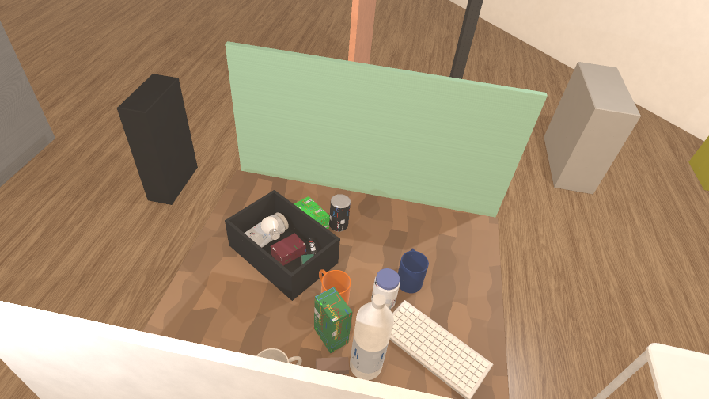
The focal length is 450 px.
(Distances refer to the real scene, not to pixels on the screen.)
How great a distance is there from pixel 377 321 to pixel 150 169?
1.742m

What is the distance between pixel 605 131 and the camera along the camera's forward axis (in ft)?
8.225

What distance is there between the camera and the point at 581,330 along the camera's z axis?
211.0cm

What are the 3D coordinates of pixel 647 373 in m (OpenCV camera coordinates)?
(1.280, 0.758, 1.981)

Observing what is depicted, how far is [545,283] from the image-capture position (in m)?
2.292

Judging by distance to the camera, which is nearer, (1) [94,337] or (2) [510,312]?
(1) [94,337]

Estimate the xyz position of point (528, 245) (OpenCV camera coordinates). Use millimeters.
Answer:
(945, 248, 2469)

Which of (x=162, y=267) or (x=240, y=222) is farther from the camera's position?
(x=162, y=267)

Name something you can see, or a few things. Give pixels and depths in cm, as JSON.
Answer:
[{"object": "block", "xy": [333, 365], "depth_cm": 118.7}, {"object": "box", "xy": [332, 319], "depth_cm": 113.2}, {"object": "can", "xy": [339, 212], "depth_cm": 148.9}, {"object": "bulb", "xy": [271, 227], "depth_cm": 140.2}]

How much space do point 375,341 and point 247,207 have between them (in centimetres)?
62.9

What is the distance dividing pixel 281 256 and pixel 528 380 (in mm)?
1235

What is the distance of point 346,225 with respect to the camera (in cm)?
154.8

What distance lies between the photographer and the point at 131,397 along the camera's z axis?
79.6 centimetres

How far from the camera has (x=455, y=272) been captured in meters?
1.471

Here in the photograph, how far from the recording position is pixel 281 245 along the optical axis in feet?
4.712

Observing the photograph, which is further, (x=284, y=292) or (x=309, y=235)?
(x=309, y=235)

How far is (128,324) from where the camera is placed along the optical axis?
6.414ft

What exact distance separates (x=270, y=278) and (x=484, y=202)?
2.783 ft
